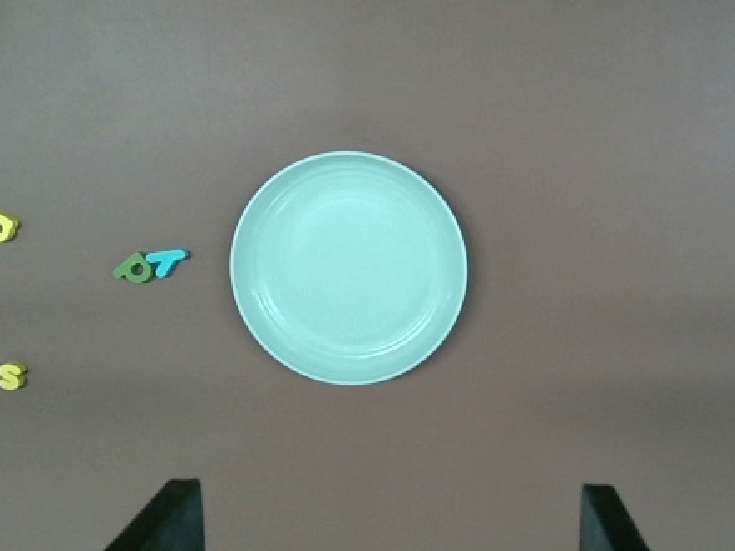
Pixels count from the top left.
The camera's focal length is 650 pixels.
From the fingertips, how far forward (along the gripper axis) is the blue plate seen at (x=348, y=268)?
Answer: Approximately 39.9 centimeters
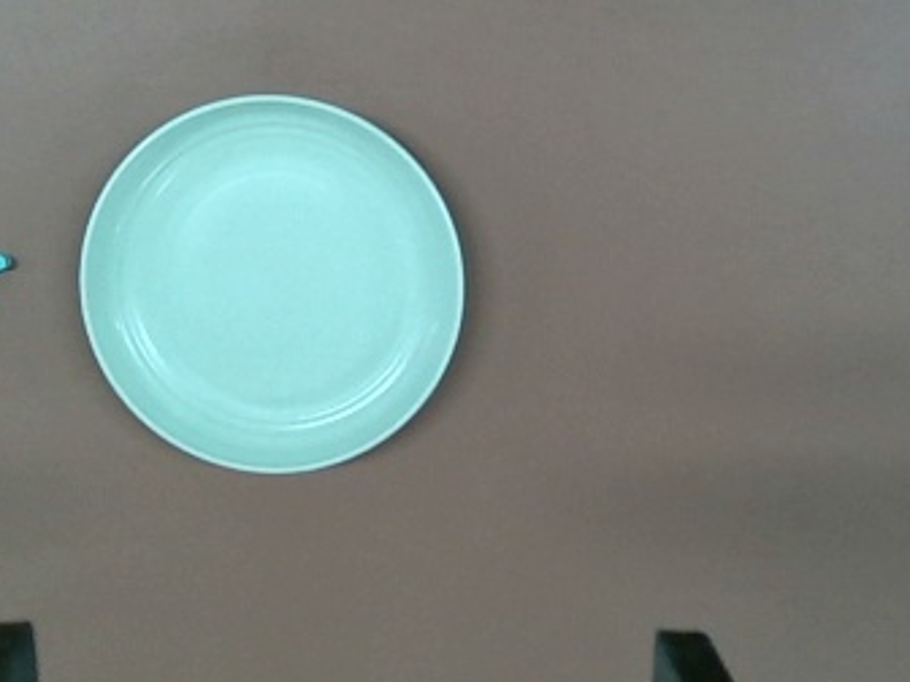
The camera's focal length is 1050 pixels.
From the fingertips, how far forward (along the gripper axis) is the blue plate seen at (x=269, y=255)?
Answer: Approximately 40.1 centimeters
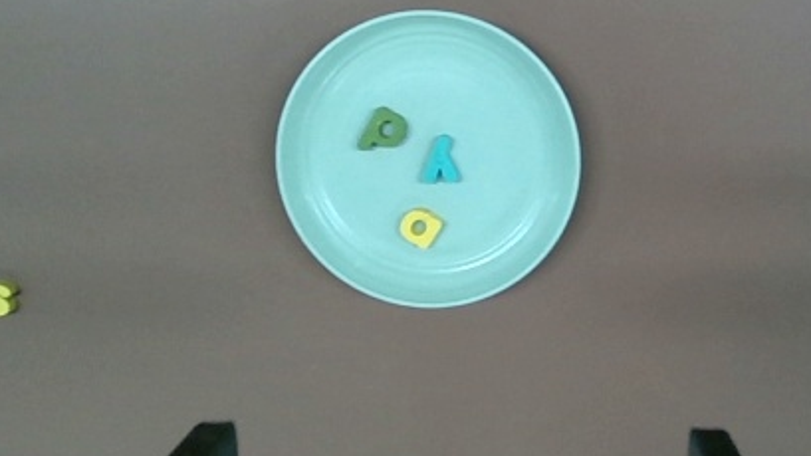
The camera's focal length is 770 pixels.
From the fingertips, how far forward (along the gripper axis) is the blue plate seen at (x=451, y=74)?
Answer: Approximately 35.6 centimeters
